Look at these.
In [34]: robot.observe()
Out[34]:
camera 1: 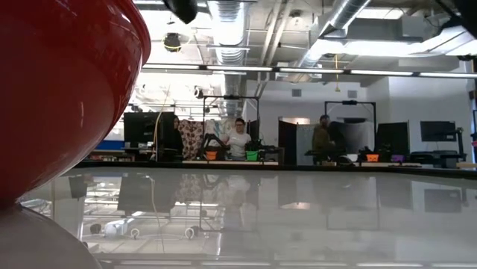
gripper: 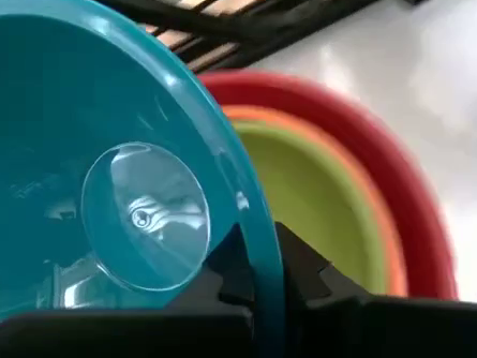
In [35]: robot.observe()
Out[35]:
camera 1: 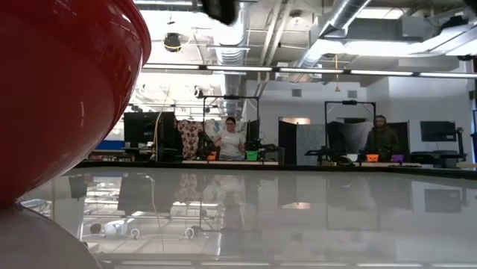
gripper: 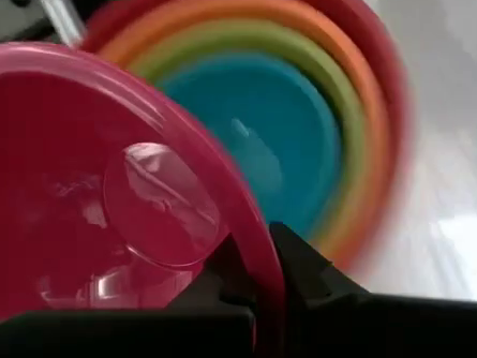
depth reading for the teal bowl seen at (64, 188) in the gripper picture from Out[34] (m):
0.161
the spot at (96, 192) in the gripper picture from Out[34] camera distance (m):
0.161
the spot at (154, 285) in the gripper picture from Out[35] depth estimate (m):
0.139
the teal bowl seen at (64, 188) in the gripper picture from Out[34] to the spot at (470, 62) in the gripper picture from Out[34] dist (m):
0.383
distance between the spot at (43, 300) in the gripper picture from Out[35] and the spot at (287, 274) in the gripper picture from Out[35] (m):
0.114
